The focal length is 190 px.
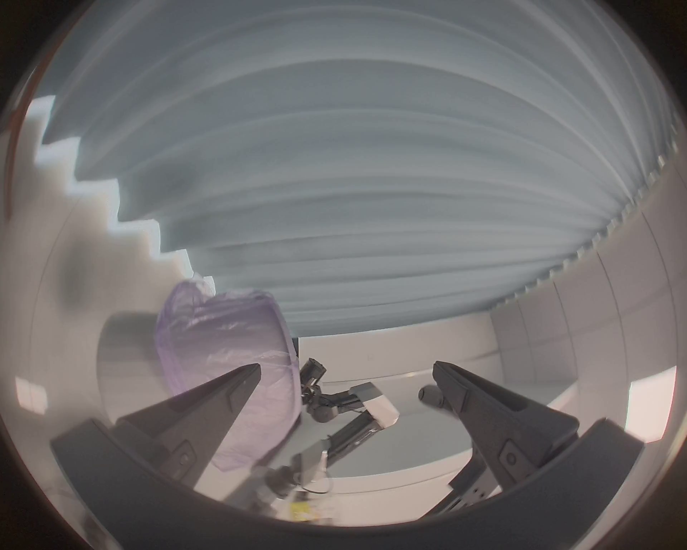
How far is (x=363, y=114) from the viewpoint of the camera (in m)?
0.302

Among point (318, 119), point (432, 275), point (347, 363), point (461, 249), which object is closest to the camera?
point (318, 119)

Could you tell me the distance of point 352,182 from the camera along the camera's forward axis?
0.458 meters

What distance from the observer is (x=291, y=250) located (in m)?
0.678

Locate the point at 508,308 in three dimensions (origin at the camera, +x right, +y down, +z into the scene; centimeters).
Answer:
(199.7, 39.9, 175.7)

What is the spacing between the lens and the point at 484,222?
52.6 centimetres

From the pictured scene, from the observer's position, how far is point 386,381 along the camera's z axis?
1985mm

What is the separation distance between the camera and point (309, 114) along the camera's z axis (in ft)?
0.977

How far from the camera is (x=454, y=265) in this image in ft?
2.733

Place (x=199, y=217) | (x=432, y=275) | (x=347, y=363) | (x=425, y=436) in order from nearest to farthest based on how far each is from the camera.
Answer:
(x=199, y=217)
(x=432, y=275)
(x=425, y=436)
(x=347, y=363)

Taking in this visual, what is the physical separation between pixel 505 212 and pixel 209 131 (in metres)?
0.914

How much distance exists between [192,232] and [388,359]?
222.1 cm

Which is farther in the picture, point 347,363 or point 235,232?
point 347,363

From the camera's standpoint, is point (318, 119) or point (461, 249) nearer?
point (318, 119)

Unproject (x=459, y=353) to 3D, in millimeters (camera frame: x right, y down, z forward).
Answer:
(1468, 990, 2017)

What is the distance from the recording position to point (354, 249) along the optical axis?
2.230ft

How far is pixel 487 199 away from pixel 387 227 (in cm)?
37.4

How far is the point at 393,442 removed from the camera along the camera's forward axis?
137.7cm

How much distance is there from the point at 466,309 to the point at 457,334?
0.455 meters

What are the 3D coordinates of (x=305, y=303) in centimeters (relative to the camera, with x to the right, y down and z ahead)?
(-24.1, 17.5, 114.8)

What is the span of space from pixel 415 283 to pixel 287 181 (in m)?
0.835

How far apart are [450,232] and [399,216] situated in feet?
0.938

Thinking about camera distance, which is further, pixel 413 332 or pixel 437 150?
pixel 413 332
